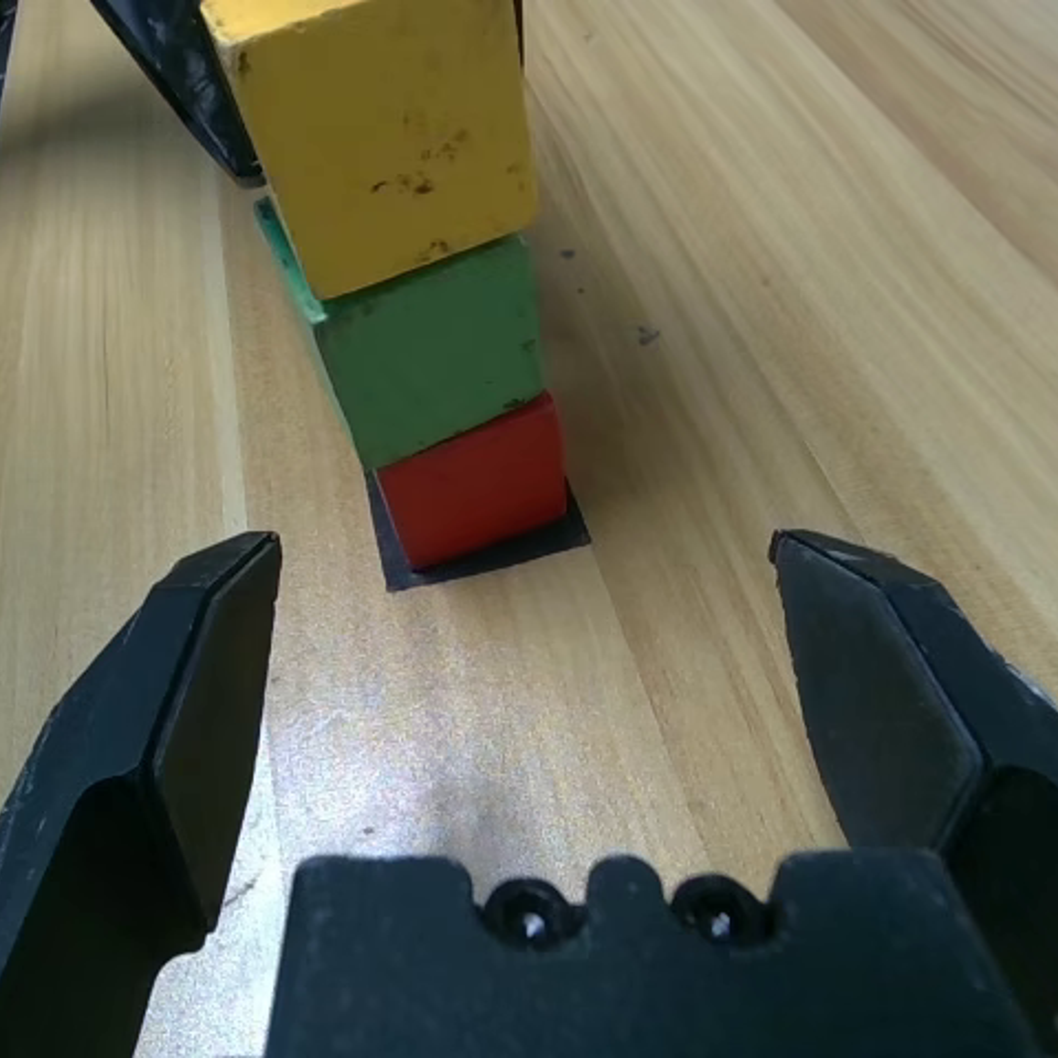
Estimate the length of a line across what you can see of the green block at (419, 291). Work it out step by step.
Real span ≈ 3.9 cm
Edge pixels: (315, 336), (525, 246)
Apparent span = sqrt((525 - 315)^2 + (336 - 246)^2) = 228 px
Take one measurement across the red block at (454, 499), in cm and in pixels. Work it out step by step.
Real span ≈ 4.0 cm
Edge pixels: (395, 527), (561, 451)
Apparent span = sqrt((561 - 395)^2 + (527 - 451)^2) = 183 px
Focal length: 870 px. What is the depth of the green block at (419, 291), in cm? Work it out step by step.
Depth = focal length * real span / apparent span = 870 * 3.9 / 228 = 14.9 cm
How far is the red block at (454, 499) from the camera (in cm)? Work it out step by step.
Depth = focal length * real span / apparent span = 870 * 4.0 / 183 = 19.0 cm
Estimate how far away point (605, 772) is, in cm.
17.0
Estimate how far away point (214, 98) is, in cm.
12.8
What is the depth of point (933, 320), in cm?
22.4
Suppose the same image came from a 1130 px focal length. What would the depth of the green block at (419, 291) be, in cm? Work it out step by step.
Depth = focal length * real span / apparent span = 1130 * 3.9 / 228 = 19.3 cm
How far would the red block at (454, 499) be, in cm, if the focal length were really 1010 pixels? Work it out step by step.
Depth = focal length * real span / apparent span = 1010 * 4.0 / 183 = 22.1 cm
